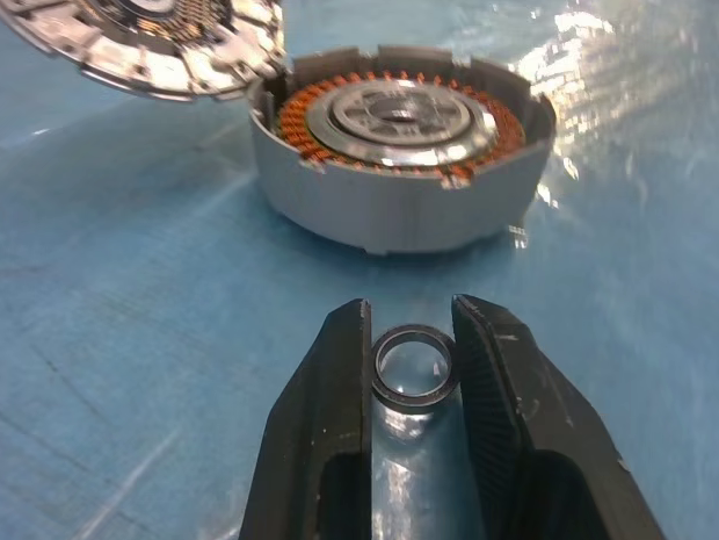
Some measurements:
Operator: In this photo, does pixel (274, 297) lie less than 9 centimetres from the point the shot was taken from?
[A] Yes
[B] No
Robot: [B]
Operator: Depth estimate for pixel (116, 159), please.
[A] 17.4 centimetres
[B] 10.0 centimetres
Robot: [A]
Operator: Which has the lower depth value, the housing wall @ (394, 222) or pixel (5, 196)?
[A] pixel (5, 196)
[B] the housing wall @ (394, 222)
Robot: [B]
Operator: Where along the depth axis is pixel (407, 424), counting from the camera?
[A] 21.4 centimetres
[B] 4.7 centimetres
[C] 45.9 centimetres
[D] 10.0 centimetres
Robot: [D]
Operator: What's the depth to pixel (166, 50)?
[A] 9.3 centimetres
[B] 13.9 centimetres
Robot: [B]
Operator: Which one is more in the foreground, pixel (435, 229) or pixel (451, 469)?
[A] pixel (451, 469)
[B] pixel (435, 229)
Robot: [A]
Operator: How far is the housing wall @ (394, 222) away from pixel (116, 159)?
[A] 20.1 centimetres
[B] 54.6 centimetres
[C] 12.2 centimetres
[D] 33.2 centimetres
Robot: [C]
